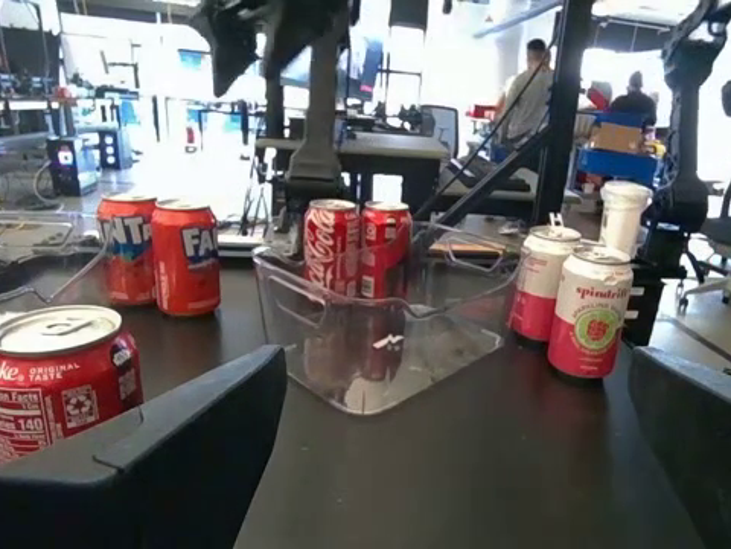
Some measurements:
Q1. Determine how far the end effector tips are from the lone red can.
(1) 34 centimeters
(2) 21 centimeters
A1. (2)

